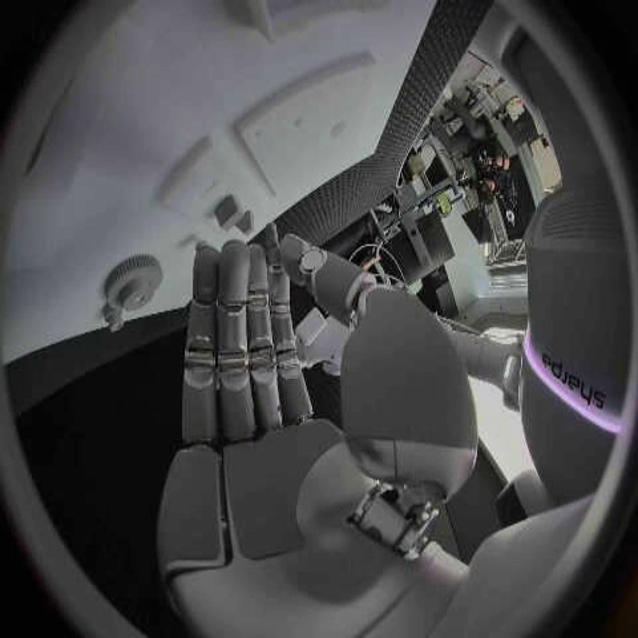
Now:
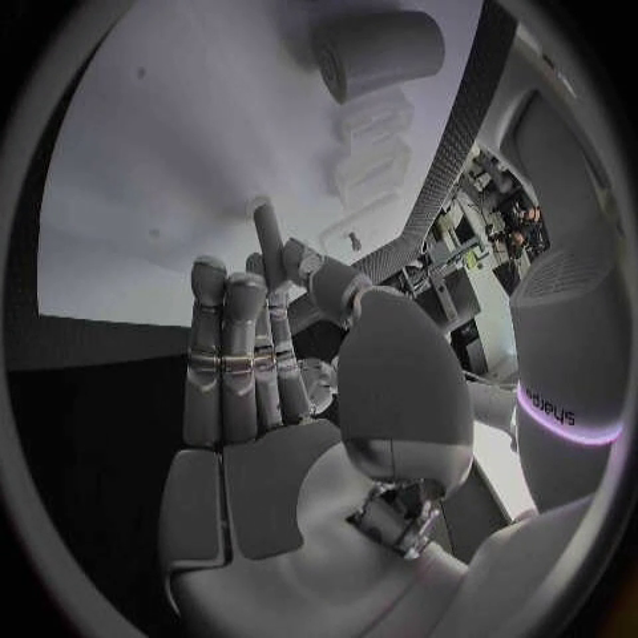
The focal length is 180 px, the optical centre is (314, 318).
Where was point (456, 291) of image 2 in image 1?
[428, 236]
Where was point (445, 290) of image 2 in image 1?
[418, 234]
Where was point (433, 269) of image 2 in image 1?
[404, 212]
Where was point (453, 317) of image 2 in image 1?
[426, 261]
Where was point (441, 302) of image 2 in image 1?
[414, 246]
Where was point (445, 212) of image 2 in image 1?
[416, 151]
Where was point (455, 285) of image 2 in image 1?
[427, 229]
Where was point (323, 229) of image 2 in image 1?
[260, 137]
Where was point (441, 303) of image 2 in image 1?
[414, 247]
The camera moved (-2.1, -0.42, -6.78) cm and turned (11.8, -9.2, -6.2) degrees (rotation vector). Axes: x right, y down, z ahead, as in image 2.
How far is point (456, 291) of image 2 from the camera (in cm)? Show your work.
In image 1: (428, 236)
Lens distortion: too large to triangulate
Depth by eye ≈ 105.4 cm
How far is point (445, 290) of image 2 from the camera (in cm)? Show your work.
In image 1: (418, 234)
Lens distortion: too large to triangulate
Depth by eye ≈ 106.4 cm
